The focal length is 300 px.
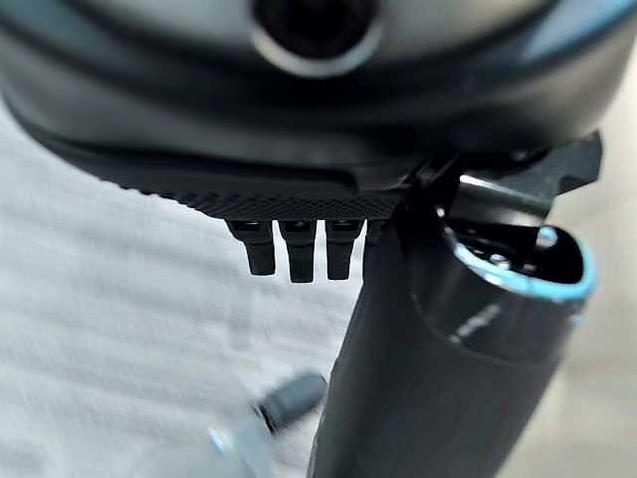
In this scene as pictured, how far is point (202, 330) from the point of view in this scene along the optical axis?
0.585 meters

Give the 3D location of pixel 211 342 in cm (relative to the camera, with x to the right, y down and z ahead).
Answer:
(-23.4, 17.6, 58.4)

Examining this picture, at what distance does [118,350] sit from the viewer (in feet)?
1.806

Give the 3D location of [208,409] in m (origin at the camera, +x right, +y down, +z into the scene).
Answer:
(-0.228, 0.291, 0.555)

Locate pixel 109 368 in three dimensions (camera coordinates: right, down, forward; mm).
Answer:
(-399, 211, 542)

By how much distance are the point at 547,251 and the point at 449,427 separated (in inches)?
1.75

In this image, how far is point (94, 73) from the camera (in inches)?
1.88

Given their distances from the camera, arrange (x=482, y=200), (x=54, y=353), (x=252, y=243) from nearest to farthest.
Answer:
(x=482, y=200) < (x=252, y=243) < (x=54, y=353)

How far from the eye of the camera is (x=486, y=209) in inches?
2.41

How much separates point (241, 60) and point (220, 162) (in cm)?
2.2

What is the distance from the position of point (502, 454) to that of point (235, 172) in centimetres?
9.0

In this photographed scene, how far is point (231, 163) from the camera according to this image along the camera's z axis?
6.3 centimetres

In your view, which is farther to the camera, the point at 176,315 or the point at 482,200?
the point at 176,315

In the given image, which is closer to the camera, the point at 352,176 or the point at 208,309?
the point at 352,176

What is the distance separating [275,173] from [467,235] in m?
0.044

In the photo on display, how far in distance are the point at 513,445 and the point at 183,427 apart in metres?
0.623

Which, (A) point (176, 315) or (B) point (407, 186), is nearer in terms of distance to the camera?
(B) point (407, 186)

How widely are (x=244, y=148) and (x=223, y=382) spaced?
1.997ft

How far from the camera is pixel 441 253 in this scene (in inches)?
2.40

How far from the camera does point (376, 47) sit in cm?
4.6

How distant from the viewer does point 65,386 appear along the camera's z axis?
52.2 cm

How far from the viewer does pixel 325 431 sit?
9.8 centimetres

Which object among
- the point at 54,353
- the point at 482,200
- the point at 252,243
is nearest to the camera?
the point at 482,200
